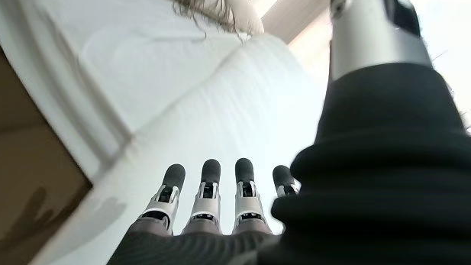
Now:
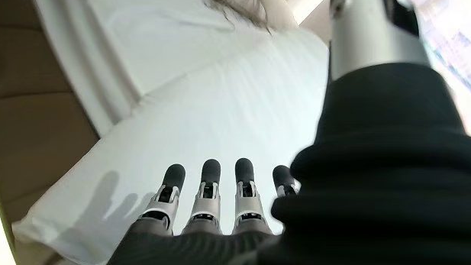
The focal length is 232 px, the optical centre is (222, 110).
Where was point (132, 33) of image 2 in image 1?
[110, 61]
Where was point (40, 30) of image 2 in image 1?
out of view
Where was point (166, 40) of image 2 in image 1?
[146, 63]
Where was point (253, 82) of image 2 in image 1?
[237, 105]
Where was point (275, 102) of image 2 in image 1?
[259, 123]
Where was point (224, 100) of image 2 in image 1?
[216, 130]
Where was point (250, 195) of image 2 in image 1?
on the gripper
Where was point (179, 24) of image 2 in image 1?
[155, 41]
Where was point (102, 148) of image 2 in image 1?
[106, 205]
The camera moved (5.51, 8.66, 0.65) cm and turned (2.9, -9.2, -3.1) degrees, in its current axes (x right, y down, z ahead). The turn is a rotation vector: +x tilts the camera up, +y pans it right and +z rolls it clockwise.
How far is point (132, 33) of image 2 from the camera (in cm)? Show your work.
Same point in image 1: (110, 61)
Lens distortion: small
With the camera's turn undone = (110, 61) rotated by (-2.9, 9.2, 3.1) degrees = (156, 71)
Shift in y = 71 - 33 = 38 px
Pixels from centre = 71 - 110 = -39 px
Depth = (focal length · move down - pixels from centre · move ahead) / shift = (232 · 8.66 - (-39) · 0.65) / 38 = (2009.12 - (-25.35)) / 38 = 2034.47 / 38 = 53.5 cm
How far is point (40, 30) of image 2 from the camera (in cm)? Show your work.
Same point in image 1: out of view, so can't triangulate
Depth ≈ 58.6 cm
